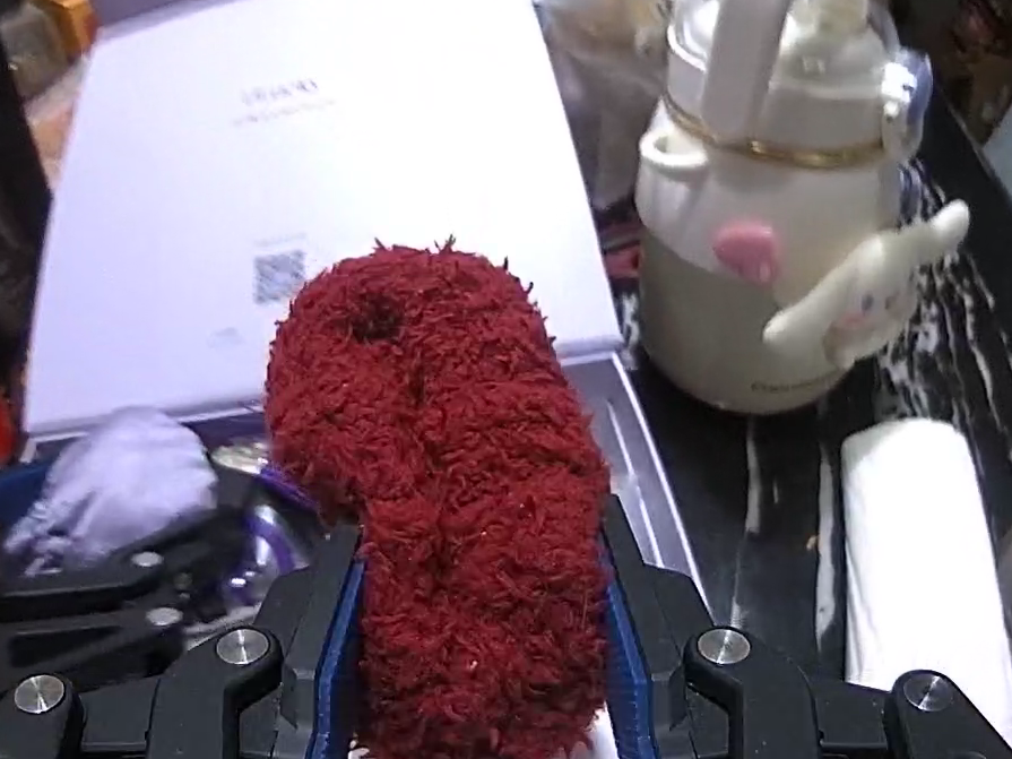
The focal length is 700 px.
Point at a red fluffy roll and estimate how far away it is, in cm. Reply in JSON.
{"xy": [453, 496], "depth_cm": 10.3}
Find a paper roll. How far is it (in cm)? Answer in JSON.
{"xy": [917, 563], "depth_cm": 17.9}
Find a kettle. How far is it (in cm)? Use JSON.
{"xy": [770, 235], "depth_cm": 19.4}
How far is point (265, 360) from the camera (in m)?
0.226
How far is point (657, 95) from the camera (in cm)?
31.8
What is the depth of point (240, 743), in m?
0.064
